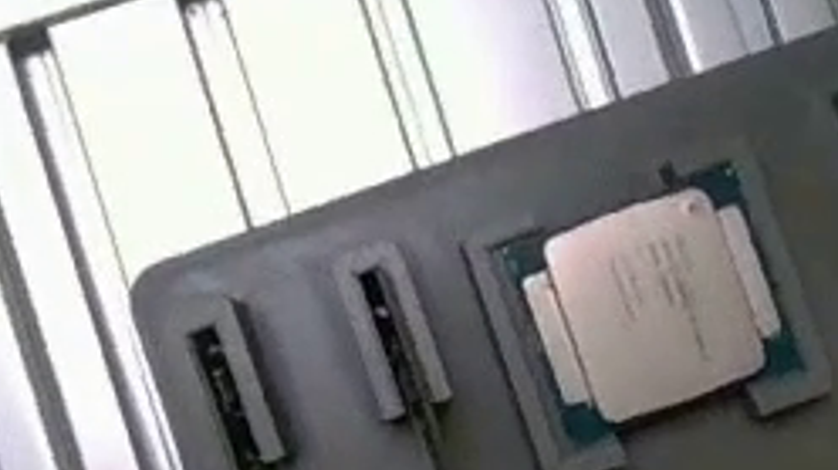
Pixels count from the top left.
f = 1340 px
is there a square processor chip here yes
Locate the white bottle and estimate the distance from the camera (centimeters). not found
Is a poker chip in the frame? no
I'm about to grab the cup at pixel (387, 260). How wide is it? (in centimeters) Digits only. not in view
